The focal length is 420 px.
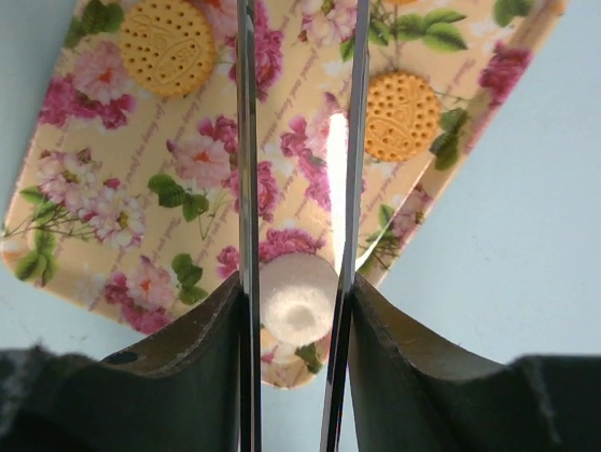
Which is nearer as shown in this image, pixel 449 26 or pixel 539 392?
pixel 539 392

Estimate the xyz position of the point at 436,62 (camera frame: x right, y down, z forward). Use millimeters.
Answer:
(75, -90, 231)

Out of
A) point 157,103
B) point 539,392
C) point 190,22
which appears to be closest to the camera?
point 539,392

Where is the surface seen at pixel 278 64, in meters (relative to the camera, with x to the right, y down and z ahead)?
(-0.012, -0.086, 0.226)

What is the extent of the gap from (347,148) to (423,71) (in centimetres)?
5.9

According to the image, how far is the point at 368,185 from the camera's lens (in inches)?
9.92

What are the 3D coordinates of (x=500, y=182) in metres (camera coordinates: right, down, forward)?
(0.123, -0.027, 0.259)

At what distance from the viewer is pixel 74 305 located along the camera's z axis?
0.27 metres

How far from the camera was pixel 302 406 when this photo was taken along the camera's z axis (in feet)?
1.02

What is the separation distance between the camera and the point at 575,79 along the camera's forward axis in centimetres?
24.0

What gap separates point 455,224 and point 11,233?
10.55 inches

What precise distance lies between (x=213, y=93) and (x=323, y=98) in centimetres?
6.0

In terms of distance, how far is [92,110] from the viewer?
0.761 feet

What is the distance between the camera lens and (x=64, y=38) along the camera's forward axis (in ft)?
0.73

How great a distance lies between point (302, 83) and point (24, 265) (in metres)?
0.20

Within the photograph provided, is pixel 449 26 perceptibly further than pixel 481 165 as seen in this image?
No

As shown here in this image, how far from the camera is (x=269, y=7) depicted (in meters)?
0.22

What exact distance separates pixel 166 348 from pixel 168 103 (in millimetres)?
182

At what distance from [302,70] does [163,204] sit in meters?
0.11

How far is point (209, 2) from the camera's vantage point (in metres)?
0.21

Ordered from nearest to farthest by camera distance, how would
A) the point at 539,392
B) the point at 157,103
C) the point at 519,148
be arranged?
1. the point at 539,392
2. the point at 157,103
3. the point at 519,148

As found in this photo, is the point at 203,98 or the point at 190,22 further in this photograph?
the point at 203,98

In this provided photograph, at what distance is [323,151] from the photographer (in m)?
0.24
